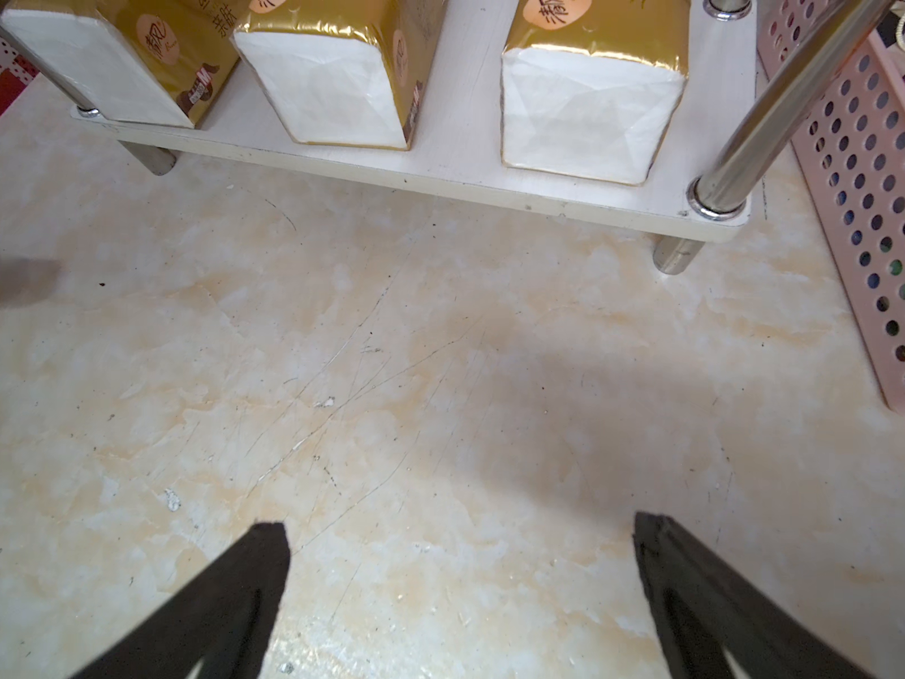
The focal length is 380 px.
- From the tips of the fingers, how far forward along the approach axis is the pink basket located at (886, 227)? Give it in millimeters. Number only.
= 169
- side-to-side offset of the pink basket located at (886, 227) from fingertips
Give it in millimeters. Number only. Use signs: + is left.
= -255
